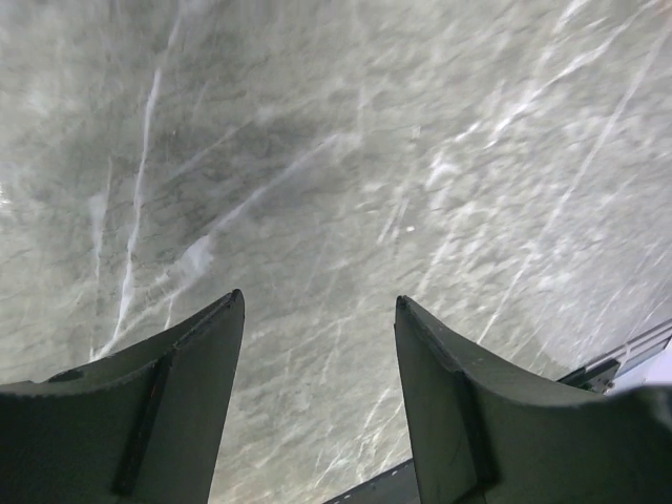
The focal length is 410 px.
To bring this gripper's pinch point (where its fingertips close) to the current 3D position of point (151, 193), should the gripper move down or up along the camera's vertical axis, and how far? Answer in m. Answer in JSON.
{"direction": "up", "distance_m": 0.041}

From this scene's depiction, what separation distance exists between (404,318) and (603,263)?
14.31 inches

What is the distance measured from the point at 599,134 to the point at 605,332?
316mm

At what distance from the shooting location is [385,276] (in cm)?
25.0

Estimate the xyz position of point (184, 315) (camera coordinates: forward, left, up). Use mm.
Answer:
(192, 70, -28)

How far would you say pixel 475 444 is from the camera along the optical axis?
0.07 m

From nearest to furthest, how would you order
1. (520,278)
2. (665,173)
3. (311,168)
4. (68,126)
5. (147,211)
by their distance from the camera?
(68,126) → (147,211) → (311,168) → (520,278) → (665,173)

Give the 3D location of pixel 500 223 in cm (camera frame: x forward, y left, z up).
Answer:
(28.4, -11.5, 2.2)

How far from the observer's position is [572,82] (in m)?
0.25

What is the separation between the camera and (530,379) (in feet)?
0.25

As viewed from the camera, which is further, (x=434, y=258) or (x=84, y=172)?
(x=434, y=258)

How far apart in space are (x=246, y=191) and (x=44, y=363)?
4.33 inches

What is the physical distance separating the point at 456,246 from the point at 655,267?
0.38 metres

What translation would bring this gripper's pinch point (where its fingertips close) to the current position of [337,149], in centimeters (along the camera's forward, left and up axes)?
(4.1, -0.7, 6.6)

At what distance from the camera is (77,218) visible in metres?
0.15

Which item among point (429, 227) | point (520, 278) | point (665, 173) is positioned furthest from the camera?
point (665, 173)

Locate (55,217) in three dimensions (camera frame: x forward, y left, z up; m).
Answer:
(0.146, 0.100, 0.013)

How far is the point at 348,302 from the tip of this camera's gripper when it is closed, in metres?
0.10

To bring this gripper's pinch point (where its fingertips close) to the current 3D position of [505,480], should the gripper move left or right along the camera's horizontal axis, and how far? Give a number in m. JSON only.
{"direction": "right", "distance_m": 0.031}

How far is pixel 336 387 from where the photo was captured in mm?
278

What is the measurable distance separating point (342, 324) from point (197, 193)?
123 millimetres

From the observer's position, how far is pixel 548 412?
44 millimetres

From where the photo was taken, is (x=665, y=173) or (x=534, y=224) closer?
(x=534, y=224)

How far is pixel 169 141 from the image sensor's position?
0.15m

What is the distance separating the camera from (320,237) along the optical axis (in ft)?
0.69

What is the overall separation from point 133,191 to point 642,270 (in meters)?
0.54

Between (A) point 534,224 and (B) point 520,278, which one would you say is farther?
(B) point 520,278
